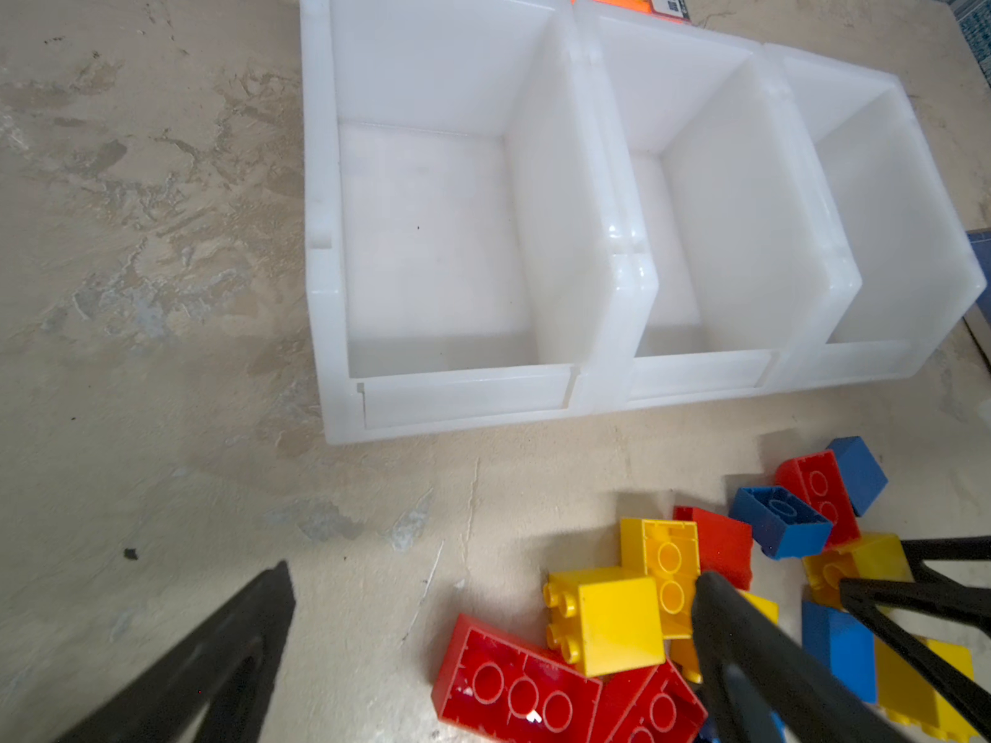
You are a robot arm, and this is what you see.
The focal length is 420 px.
Right or left: which direction should I push the blue lego seen at 792,532 to close its gap with the photo's centre line?
left
Looking at a transparency of this image from its reverse side, is the blue lego seen at 792,532 to the left or right?
left
To keep a tool well away from the blue brick seen at 837,638, on which side of the yellow brick seen at 606,628 should it wait, left or right in the image?
left
To shift the view from the blue brick seen at 837,638 toward the red lego seen at 507,690, should the camera pan right or left?
left
If a waterline drawn on the image rose steadily from its bottom edge, which of the blue lego seen at 792,532 or the red lego seen at 507,690 would it reach last?
the blue lego
If y coordinates were measured upward from the bottom edge of the photo, which of the red lego seen at 507,690 or the blue lego seen at 792,532 would have the smaller y?
the red lego
